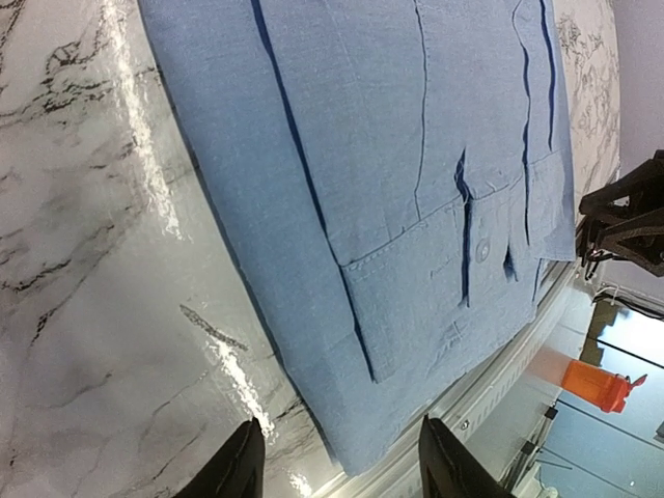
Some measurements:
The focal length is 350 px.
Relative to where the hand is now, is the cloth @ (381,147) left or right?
Easy: right.
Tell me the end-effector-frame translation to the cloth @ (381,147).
Shift 1.3 cm to the right, 7.3 cm up and 5.6 cm forward.
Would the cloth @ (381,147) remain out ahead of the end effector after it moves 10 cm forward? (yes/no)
No.
